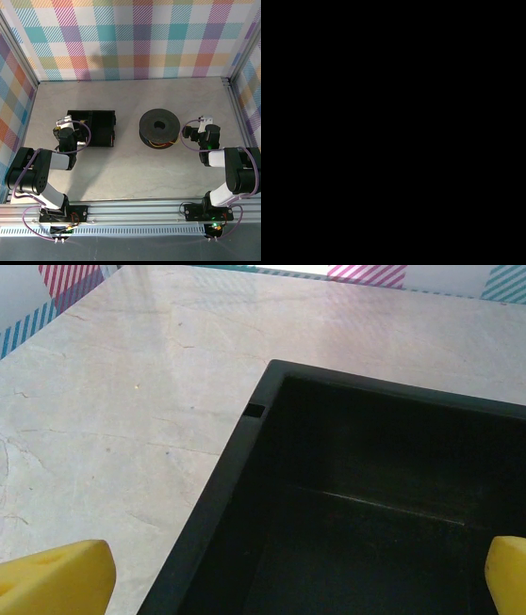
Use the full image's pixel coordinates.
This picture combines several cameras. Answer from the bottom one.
**Question:** In the left-right direction, how far is the black two-compartment bin at <247, 438> from the fingers, in cm? Answer in JSON. Count right as positive.
**Answer:** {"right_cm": -1.9}

**Question:** Estimate how much forward motion is left before the fingertips come level with the black two-compartment bin at <247, 438>. Give it in cm. Answer in JSON.
**Answer:** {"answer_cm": 5.3}

